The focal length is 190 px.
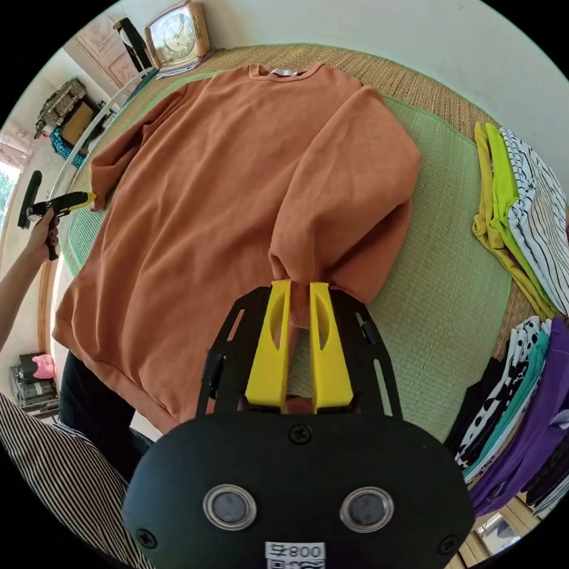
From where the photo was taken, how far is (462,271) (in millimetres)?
242

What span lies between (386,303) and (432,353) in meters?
0.126

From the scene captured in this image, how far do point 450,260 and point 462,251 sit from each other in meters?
0.039

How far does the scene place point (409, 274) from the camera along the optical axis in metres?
0.261

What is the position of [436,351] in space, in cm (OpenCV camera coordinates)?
(25.4, 11.3, 24.2)

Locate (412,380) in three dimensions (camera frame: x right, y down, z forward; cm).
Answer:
(21.1, 16.0, 24.5)

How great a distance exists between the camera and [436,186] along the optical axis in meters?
0.258

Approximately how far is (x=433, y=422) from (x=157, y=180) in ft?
2.532

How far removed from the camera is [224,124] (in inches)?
12.20

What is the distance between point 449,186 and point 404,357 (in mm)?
341

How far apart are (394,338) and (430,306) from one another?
83mm

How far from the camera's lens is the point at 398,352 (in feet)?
0.834

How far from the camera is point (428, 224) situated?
0.850 ft

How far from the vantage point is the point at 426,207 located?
0.856 ft

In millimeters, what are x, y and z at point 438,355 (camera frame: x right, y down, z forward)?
(261, 121, 241)

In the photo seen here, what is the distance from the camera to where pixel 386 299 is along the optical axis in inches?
10.43

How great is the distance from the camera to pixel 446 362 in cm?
23.6

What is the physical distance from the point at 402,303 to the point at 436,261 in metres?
0.099
